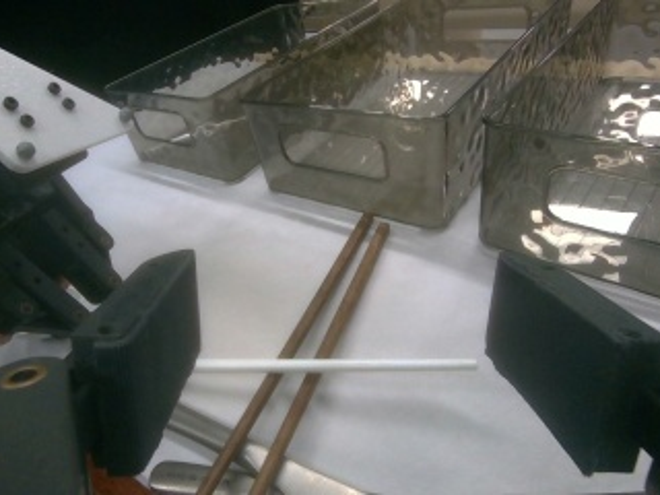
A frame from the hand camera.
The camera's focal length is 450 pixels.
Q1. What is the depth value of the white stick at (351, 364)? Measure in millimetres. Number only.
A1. 216

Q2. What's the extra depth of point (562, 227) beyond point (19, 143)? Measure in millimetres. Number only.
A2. 73

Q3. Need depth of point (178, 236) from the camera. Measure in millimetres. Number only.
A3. 333

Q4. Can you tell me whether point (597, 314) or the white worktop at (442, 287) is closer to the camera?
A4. point (597, 314)

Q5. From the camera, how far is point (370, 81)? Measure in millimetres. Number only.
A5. 456

